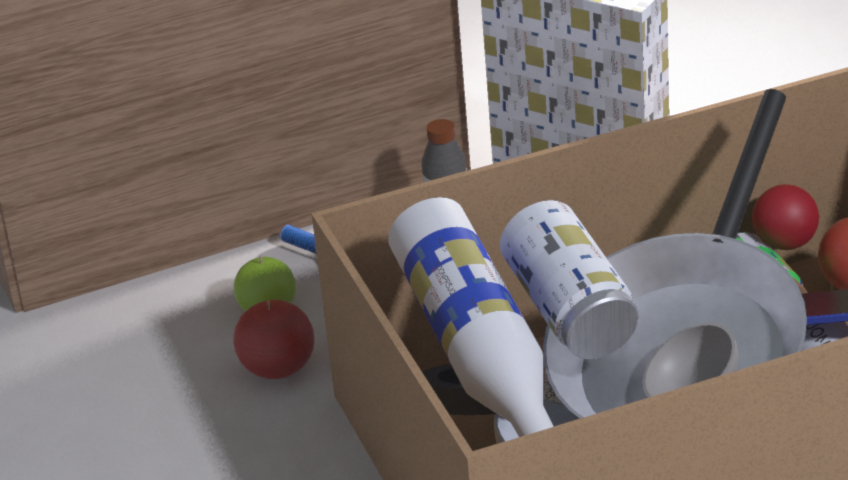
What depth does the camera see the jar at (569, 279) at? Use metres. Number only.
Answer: 2.05
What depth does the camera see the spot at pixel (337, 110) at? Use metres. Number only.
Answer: 2.50
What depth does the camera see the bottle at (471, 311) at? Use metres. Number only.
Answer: 2.03
